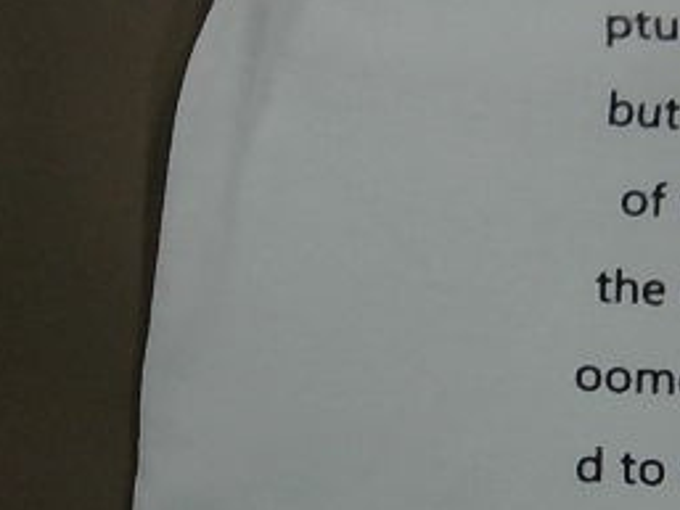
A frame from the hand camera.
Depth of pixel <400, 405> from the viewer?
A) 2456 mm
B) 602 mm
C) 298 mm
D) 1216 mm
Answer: C)
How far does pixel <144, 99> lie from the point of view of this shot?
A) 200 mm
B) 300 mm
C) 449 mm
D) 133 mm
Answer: B)
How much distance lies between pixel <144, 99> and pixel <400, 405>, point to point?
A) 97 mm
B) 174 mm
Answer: A)
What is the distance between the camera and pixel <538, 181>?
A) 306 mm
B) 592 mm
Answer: A)
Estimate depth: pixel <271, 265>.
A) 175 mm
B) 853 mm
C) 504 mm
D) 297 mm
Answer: D)
